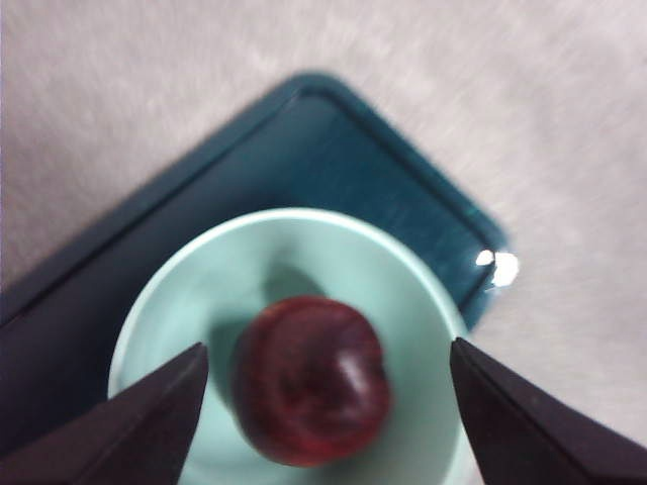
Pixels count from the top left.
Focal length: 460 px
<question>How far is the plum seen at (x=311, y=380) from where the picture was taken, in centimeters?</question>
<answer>I'd estimate 15.7 cm.</answer>
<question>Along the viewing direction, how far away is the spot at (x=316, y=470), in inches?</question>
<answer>Somewhere near 7.8 in.</answer>
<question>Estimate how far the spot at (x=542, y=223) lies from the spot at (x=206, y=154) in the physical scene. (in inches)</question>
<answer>Somewhere around 7.8 in.</answer>
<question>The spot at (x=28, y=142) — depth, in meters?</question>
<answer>Its depth is about 0.217 m.</answer>
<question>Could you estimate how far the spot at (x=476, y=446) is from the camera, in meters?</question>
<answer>0.106 m, roughly.</answer>
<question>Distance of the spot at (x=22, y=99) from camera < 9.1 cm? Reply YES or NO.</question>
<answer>NO</answer>
